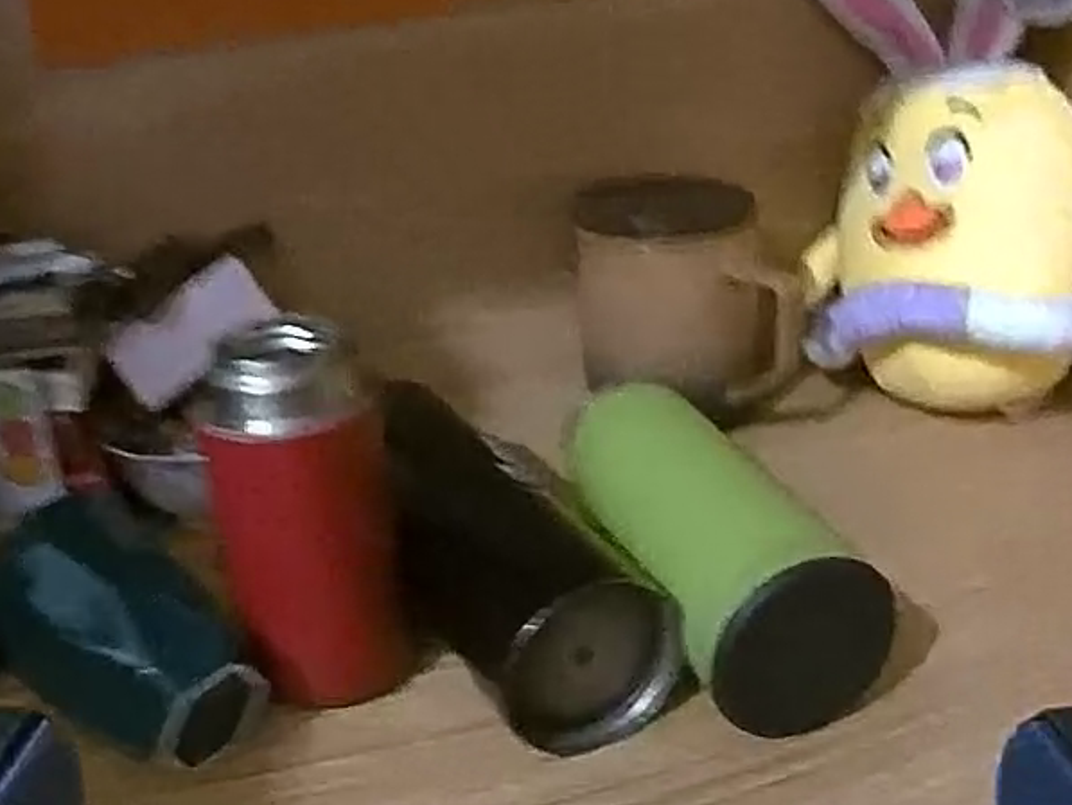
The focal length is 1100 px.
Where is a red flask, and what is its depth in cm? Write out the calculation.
Position in the image: (302, 530)
Opposite edges: (265, 325), (340, 706)
Size in the image = √((340 - 265)² + (706 - 325)²) = 388 px
Physical size ≈ 13.2 cm
Depth = focal length · physical size / size in the image = 1100 · 13.2 / 388 = 37.4 cm
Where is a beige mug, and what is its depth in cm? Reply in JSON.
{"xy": [674, 309], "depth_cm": 51.3}
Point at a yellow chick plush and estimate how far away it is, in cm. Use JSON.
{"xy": [975, 225], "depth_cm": 48.7}
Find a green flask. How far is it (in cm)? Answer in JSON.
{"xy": [733, 566], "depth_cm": 33.4}
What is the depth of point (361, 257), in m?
0.553
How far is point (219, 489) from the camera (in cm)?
34.0
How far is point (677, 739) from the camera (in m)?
0.345
